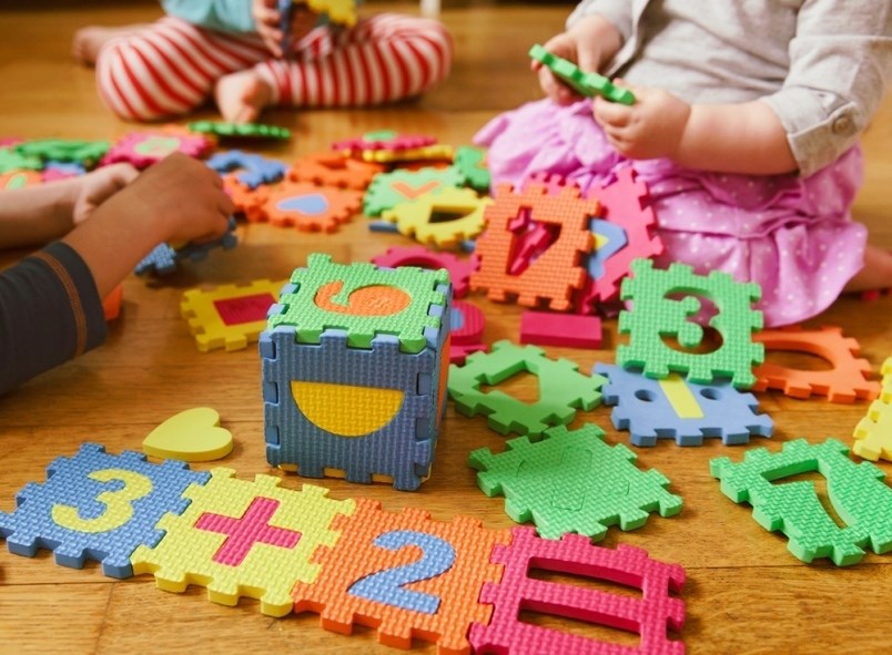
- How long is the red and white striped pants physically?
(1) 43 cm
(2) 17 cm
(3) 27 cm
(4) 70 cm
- (1)
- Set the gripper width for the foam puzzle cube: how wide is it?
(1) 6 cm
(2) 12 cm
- (2)
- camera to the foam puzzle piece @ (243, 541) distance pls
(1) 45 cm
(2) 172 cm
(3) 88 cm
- (3)
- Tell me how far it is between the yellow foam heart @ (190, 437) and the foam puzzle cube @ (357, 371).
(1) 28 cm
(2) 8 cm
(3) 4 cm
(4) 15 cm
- (4)
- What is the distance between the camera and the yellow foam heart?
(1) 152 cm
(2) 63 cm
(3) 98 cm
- (3)
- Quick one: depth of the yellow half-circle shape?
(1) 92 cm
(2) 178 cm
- (1)
